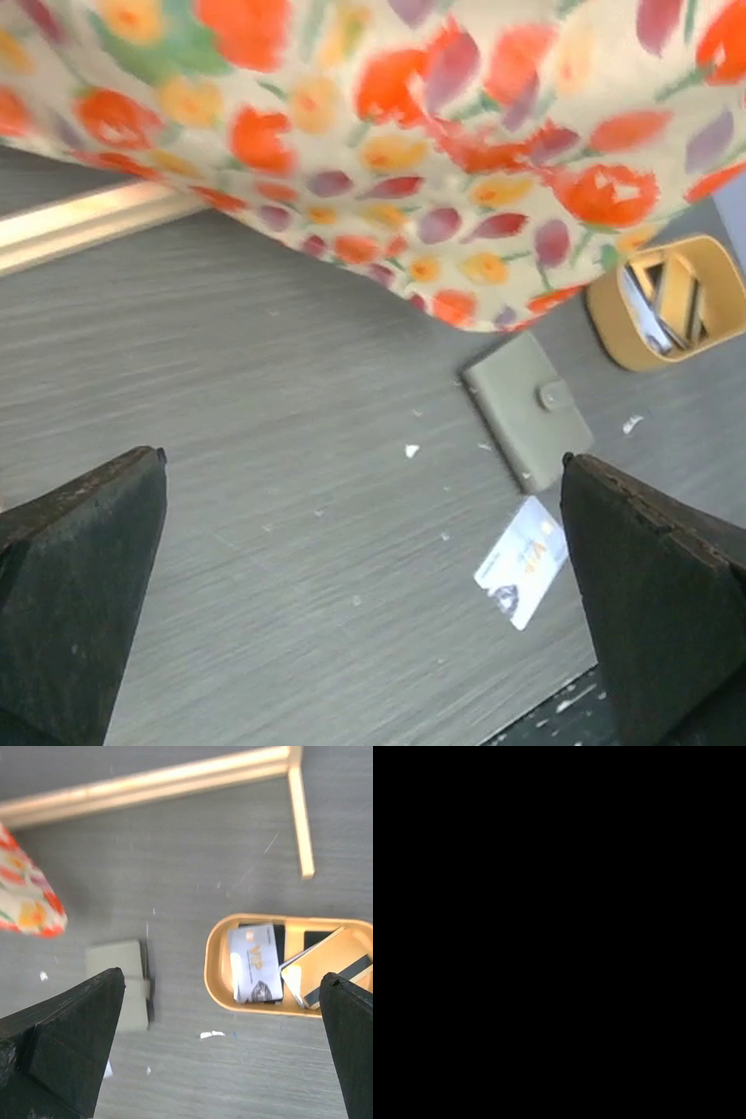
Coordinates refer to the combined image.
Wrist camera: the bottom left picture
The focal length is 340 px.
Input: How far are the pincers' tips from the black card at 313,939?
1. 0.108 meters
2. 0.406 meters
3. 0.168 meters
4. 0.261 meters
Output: 4
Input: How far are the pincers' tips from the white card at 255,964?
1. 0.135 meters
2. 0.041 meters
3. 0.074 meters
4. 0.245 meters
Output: 4
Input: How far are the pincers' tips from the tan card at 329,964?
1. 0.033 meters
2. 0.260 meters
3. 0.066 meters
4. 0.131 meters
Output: 2
